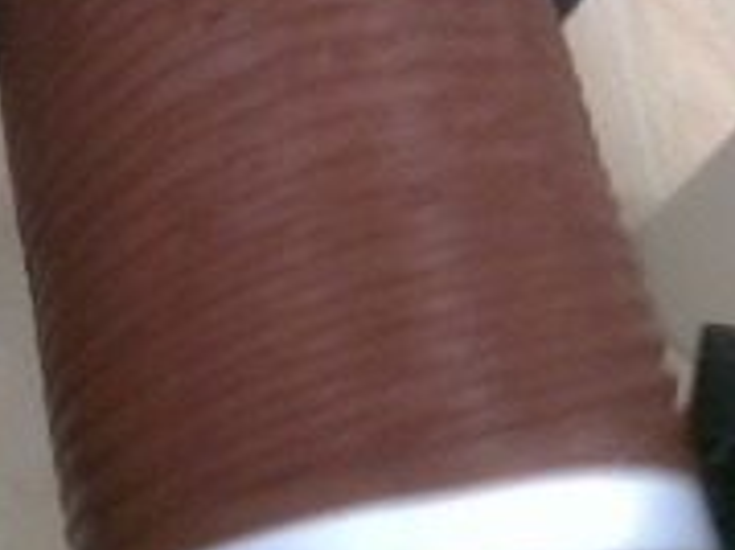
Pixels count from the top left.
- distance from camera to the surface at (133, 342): 8.3 cm.
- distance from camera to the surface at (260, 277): 7.9 cm.
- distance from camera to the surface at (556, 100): 9.7 cm.
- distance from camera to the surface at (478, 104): 8.9 cm.
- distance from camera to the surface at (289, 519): 7.4 cm.
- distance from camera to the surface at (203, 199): 8.2 cm.
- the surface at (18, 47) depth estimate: 10.2 cm.
